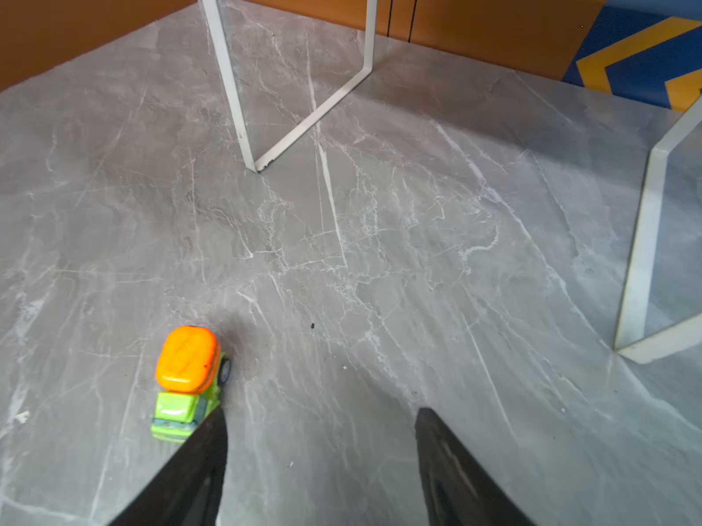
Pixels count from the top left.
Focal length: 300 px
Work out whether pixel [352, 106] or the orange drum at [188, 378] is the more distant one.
pixel [352, 106]
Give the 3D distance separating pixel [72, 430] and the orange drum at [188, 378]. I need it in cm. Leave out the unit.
8.3
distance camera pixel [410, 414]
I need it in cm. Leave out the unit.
16.4
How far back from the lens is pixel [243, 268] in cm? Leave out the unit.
20.6
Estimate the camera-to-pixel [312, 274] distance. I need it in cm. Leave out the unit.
20.6
